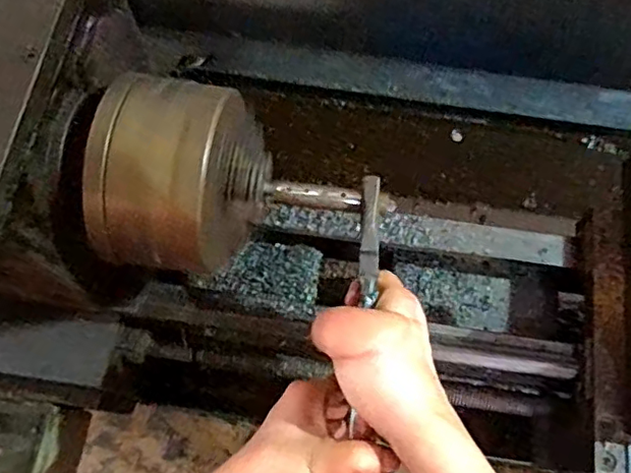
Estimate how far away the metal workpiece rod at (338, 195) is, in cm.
39.5
